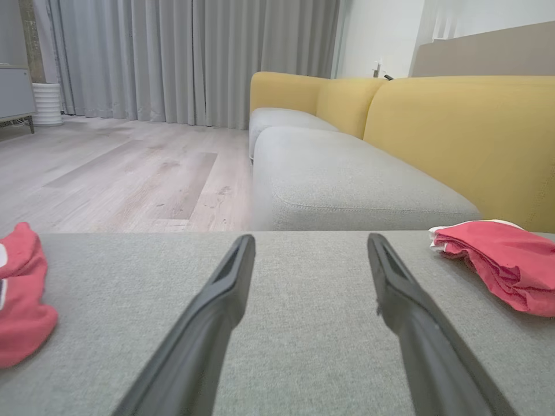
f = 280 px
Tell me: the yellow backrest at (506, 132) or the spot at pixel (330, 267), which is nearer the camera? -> the spot at pixel (330, 267)
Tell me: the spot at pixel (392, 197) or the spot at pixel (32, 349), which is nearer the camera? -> the spot at pixel (32, 349)
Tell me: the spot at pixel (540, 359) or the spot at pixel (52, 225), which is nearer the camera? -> the spot at pixel (540, 359)
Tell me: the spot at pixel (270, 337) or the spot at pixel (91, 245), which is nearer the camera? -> the spot at pixel (270, 337)
